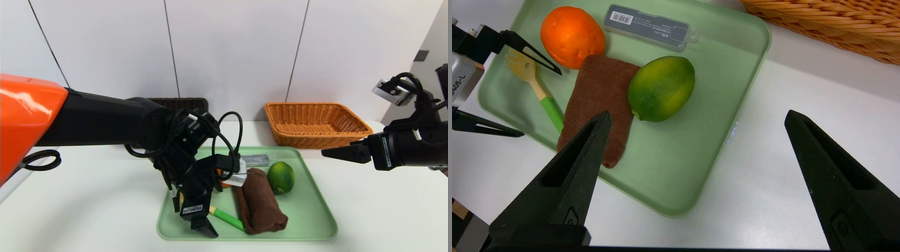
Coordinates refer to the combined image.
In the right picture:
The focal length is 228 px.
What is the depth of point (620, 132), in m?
0.276
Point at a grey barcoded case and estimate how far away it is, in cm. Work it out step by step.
Position in the image: (648, 27)
Endpoints: (604, 16), (695, 41)
Span in the image = sqrt((695 - 604)^2 + (41 - 16)^2) = 94 px
True span: about 13.6 cm
Distance = focal length * true span / span in the image = 228 * 13.6 / 94 = 33.0 cm
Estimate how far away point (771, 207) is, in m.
0.255
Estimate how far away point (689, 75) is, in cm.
25.3
